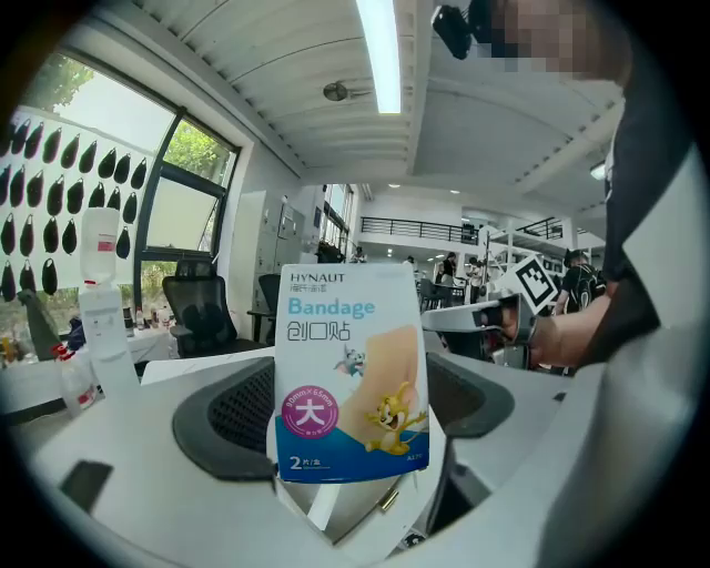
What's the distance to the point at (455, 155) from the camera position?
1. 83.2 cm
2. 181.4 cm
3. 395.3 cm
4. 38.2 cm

2. 181.4 cm

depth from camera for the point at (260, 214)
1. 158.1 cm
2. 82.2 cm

1. 158.1 cm

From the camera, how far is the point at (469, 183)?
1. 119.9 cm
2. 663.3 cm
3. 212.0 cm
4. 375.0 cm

3. 212.0 cm

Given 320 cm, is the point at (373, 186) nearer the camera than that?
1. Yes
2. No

2. No

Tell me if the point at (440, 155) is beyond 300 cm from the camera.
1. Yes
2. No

2. No

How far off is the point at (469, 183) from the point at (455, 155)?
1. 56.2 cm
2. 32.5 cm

1. 56.2 cm

